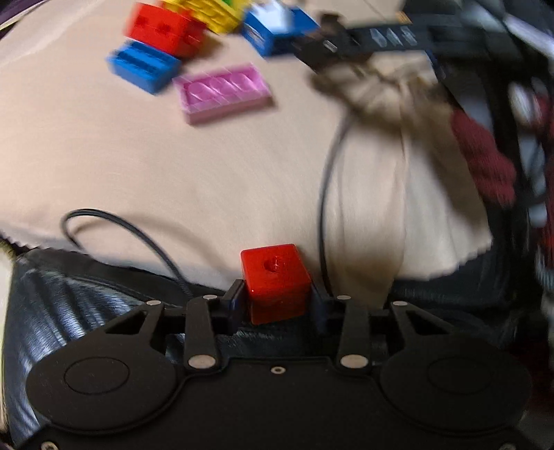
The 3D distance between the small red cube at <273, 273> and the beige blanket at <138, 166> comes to 12.0 cm.
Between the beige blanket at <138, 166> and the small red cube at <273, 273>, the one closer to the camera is the small red cube.
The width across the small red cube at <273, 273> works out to 3.3 cm.
